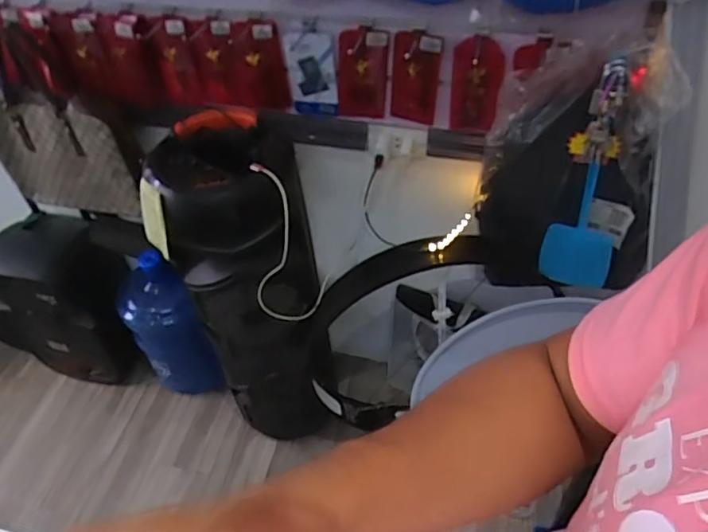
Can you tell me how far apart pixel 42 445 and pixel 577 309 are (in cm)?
144.8

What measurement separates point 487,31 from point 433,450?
28.28 inches

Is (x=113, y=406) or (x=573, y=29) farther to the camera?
(x=113, y=406)

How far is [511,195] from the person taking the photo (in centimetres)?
100.4

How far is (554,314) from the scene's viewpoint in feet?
3.67

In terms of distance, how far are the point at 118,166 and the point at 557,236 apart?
2.812 feet

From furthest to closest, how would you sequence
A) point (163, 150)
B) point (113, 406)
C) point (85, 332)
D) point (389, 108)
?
point (113, 406), point (85, 332), point (389, 108), point (163, 150)

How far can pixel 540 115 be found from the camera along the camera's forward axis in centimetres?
88.3

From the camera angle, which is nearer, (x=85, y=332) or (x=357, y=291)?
(x=357, y=291)

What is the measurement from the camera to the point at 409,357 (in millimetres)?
1431

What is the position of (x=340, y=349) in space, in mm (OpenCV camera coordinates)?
(-38, 243, 1617)

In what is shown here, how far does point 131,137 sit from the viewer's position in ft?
3.49

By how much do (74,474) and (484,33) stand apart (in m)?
1.51

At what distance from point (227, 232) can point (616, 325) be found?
2.319ft

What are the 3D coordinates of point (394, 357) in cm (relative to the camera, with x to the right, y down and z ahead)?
(10.4, 23.6, 143.4)

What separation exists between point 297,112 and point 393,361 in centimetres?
71.4

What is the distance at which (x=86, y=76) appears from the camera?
1.00 m

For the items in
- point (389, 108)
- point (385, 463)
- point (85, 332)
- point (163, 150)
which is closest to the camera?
point (385, 463)

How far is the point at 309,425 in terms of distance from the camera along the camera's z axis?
4.724ft

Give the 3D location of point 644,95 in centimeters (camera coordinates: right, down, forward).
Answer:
(42.4, -24.8, 80.7)

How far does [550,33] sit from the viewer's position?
33.62 inches

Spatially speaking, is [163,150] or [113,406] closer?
[163,150]

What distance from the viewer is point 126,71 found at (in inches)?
38.45
